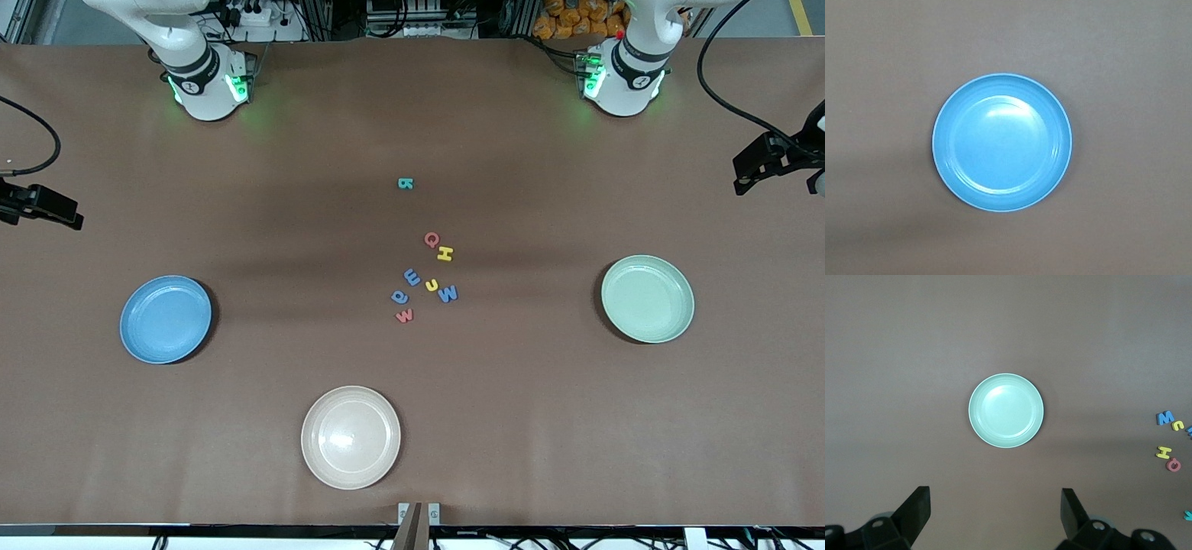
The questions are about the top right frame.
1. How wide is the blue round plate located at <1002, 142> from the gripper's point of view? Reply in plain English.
The blue round plate located at <1002, 142>: about 7.9 inches.
